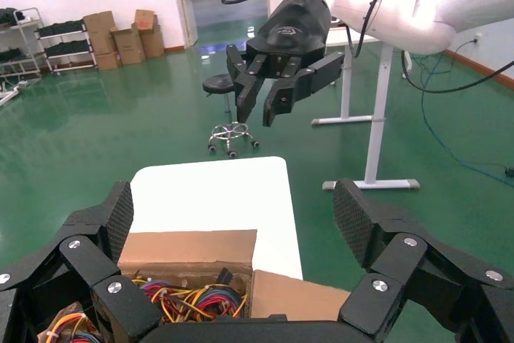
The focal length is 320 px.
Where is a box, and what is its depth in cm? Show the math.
Pixel: (109, 61)
Edges: (97, 64), (120, 59)
Apparent size = sqrt((120 - 97)**2 + (64 - 59)**2) = 24 px
Actual size ~ 39.7 cm
Depth = focal length * actual size / apparent size = 320 * 39.7 / 24 = 529.3 cm
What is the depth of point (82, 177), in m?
2.59
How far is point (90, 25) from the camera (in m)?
4.98
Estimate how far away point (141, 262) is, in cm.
45.6
